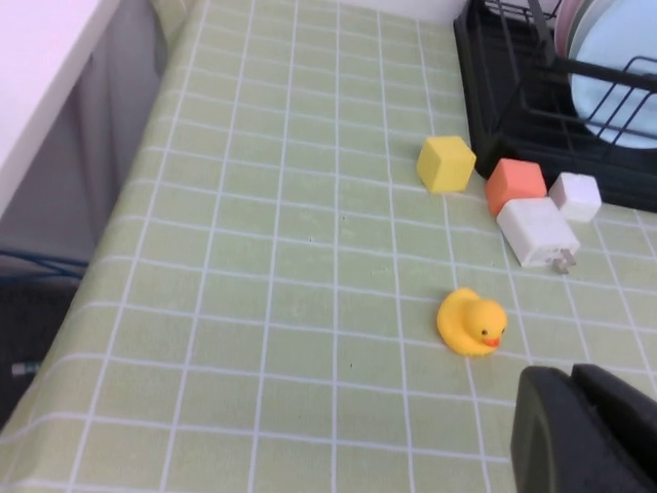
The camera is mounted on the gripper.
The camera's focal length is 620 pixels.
The distance from the camera to the yellow duck at pixel x=469, y=323 is 42.1 cm.
From the viewpoint of this photo, the surface at x=450, y=60 is 70.4 cm away.
The surface at x=460, y=176 has a depth from the camera of 54.1 cm.
The distance between the camera and the surface at x=462, y=410 comes out to 40.9 cm.
From the lens, the surface at x=306, y=347 is about 41.6 cm away.
